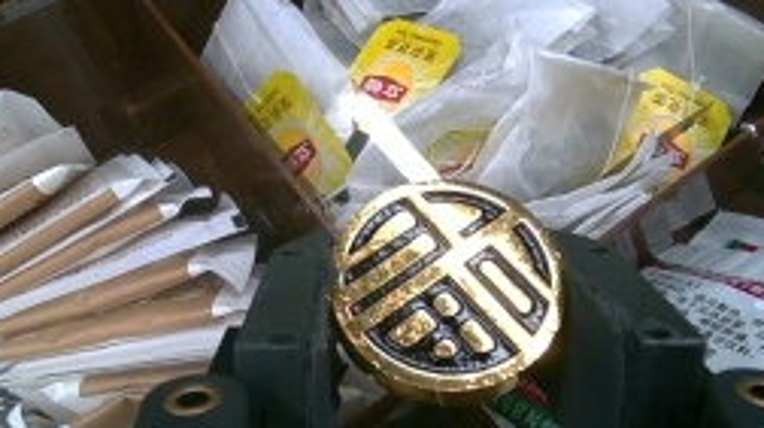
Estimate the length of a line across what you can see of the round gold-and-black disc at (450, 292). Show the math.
True size ≈ 3.0 cm
Edges: (335, 292), (559, 292)
Size in the image = 559 − 335 = 224 px
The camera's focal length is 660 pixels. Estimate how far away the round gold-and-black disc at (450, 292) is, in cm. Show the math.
Depth = focal length × true size ÷ size in the image = 660 × 3.0 ÷ 224 = 8.8 cm
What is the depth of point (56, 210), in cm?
15.0
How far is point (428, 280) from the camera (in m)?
0.088
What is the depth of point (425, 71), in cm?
15.7
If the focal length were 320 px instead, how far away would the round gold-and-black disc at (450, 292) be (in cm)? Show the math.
Depth = focal length × true size ÷ size in the image = 320 × 3.0 ÷ 224 = 4.3 cm
